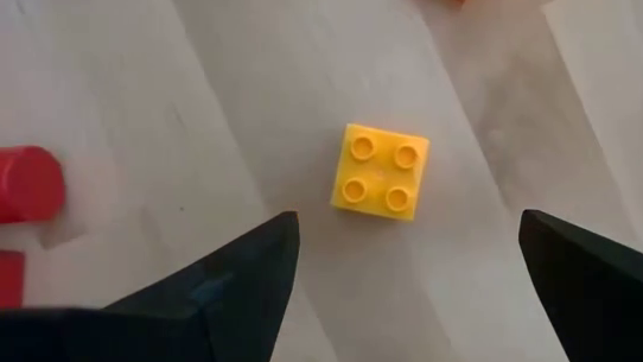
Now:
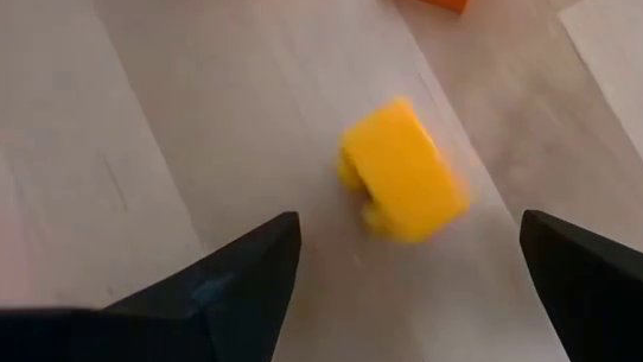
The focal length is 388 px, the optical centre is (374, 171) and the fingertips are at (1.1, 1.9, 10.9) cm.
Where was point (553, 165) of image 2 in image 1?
[524, 130]
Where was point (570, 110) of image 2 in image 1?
[542, 88]
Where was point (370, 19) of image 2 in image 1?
[389, 2]
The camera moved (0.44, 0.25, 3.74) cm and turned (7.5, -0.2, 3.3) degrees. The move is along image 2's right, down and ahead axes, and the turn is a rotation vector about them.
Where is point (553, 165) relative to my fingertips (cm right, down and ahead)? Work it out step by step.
In image 1: (524, 130)
Lens distortion: small
Without the rotation = (524, 130) rotated by (-7.5, 0.2, -3.3) degrees = (523, 172)
Disparity in x = 523 - 553 = -30 px
Pixels from centre = 523 - 374 = 149 px
Depth = (focal length * move right - pixels from centre * move ahead) / disparity = (388 * 0.44 - 149 * 3.74) / (-30) = (170.72 - 557.26) / (-30) = -386.54 / (-30) = 12.9 cm
Right of the camera = (x - centre x) * depth / focal length = (553 - 374) * 12.9 / 388 = 6.0 cm
Down from the camera = (y - centre y) * depth / focal length = (165 - 171) * 12.9 / 388 = -0.2 cm
Offset = (right, down, depth) - fingertips = (6.0, -0.2, 12.9) - (1.1, 1.9, 10.9) = (4.9, -2.1, 2.0) cm
If I closed now, would that point be between the fingertips? no
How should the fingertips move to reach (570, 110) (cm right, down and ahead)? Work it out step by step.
In image 1: (542, 88)
Lens distortion: small
Without the rotation = (542, 88) rotated by (-7.5, 0.2, -3.3) degrees = (537, 131)
Disparity in x = 537 - 570 = -33 px
Pixels from centre = 537 - 374 = 163 px
Depth = (focal length * move right - pixels from centre * move ahead) / disparity = (388 * 0.44 - 163 * 3.74) / (-33) = (170.72 - 609.62) / (-33) = -438.9 / (-33) = 13.3 cm
Right of the camera = (x - centre x) * depth / focal length = (570 - 374) * 13.3 / 388 = 6.7 cm
Down from the camera = (y - centre y) * depth / focal length = (110 - 171) * 13.3 / 388 = -2.1 cm
Offset = (right, down, depth) - fingertips = (6.7, -2.1, 13.3) - (1.1, 1.9, 10.9) = (5.6, -4.0, 2.4) cm
If I closed now, would that point be between the fingertips? no
